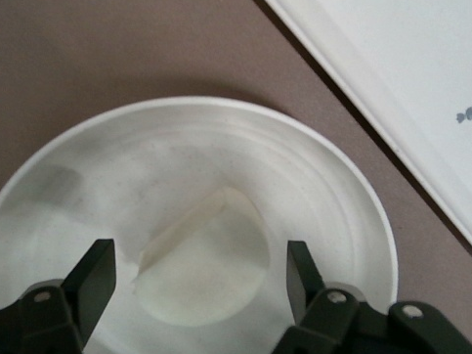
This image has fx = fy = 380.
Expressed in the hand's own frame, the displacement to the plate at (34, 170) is 68 millimetres left, 45 millimetres up and 5 millimetres back.
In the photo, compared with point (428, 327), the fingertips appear higher.
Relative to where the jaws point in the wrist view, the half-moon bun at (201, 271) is 15 millimetres down.
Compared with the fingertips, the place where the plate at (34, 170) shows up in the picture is higher.
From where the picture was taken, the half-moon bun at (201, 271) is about 195 millimetres away.
